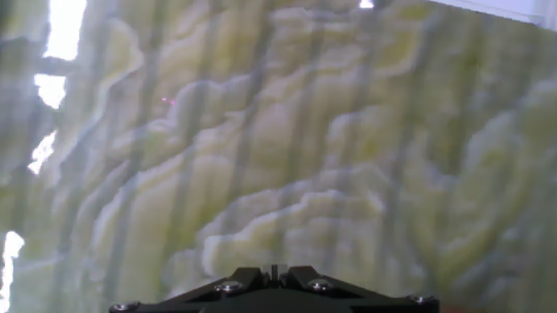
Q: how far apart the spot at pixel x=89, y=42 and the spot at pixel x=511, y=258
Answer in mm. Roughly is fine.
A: 354
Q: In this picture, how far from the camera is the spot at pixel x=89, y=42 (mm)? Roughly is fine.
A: 348
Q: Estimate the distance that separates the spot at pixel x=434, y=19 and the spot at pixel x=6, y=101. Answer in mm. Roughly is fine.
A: 325
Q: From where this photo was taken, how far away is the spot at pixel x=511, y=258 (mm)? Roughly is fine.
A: 350
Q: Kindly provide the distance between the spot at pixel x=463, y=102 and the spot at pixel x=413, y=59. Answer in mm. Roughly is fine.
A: 49
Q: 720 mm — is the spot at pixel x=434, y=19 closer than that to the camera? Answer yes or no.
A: yes
